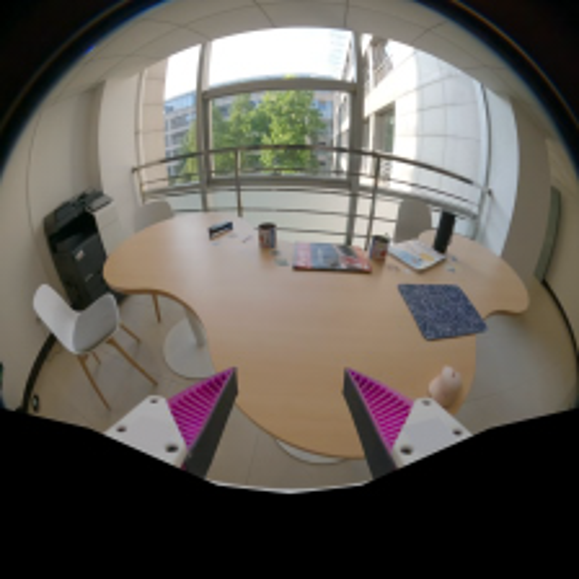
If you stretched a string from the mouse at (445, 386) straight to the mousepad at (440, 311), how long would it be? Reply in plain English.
The distance from the mouse at (445, 386) to the mousepad at (440, 311) is 30.9cm.
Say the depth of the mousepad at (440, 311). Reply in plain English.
The depth of the mousepad at (440, 311) is 59.2cm.
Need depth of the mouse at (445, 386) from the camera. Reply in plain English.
In this image, the depth of the mouse at (445, 386) is roughly 35.5cm.
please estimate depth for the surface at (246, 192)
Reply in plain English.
The surface at (246, 192) appears at a camera distance of 211.4cm.
